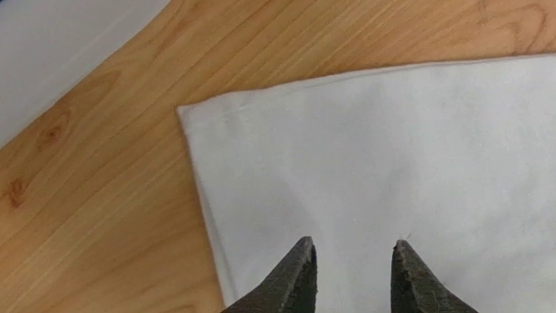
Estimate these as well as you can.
the spot at pixel (332, 214) depth from viewpoint: 0.194 metres
nearer of the spot at pixel (369, 171) and the spot at pixel (419, 306): the spot at pixel (419, 306)
distance from camera to the spot at pixel (117, 237): 0.196 metres
the spot at pixel (552, 221) range from camera: 0.194 metres
